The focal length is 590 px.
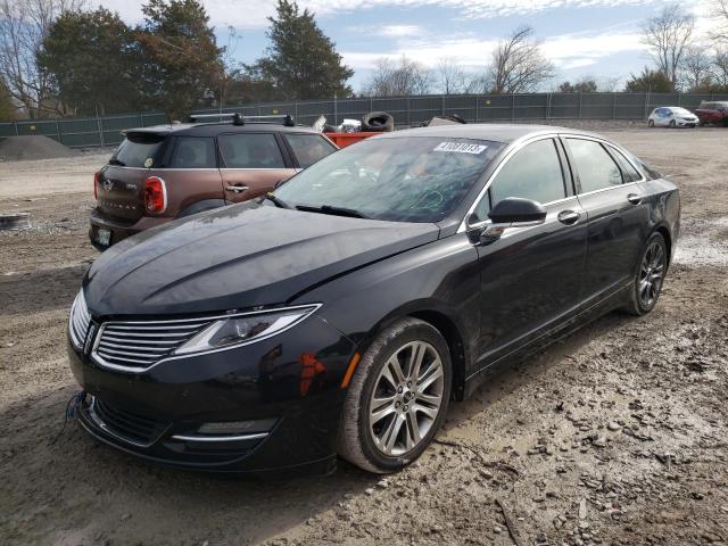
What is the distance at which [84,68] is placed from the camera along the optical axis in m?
46.8

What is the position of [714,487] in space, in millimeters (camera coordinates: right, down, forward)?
(1664, 1017, 2781)

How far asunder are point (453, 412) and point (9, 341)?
3.58m

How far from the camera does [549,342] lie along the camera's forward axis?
3887 millimetres

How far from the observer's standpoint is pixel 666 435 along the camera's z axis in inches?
127

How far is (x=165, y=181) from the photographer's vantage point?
18.9ft

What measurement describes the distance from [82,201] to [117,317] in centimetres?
1173

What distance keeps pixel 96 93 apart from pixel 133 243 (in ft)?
167

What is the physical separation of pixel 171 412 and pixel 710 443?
9.12 ft

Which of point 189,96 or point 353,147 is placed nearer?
point 353,147

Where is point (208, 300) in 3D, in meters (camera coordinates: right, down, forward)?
(-0.66, 0.12, 2.51)

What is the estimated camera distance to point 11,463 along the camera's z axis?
2.99 m

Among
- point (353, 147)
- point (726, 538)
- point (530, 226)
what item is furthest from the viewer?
point (353, 147)

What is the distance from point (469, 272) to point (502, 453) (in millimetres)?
967

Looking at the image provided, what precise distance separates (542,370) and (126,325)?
2791mm

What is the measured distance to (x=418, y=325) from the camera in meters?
2.84

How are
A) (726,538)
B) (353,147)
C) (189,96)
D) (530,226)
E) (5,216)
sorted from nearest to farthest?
(726,538), (530,226), (353,147), (5,216), (189,96)

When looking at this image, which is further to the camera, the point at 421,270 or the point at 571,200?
the point at 571,200

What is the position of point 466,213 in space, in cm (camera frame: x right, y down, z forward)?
(58, -33, 329)

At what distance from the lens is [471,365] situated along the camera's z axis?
10.5 feet

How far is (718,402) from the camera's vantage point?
142 inches

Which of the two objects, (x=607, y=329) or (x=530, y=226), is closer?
(x=530, y=226)

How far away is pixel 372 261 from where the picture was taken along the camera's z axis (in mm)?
2801
